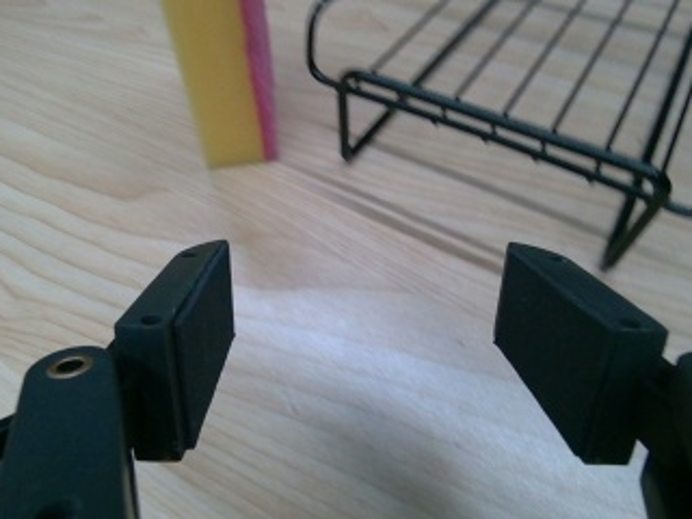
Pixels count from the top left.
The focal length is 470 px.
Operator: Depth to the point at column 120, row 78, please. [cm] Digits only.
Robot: 24.2
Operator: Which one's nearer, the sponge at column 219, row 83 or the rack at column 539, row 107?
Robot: sponge
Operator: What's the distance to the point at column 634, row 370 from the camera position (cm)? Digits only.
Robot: 7.2
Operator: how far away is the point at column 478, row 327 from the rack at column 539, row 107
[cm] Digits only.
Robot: 12.6
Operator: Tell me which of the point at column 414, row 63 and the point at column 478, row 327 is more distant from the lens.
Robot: point at column 414, row 63
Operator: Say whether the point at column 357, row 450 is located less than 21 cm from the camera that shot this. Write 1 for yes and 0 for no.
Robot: 1
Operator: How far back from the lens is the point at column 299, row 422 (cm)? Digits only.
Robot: 13.7
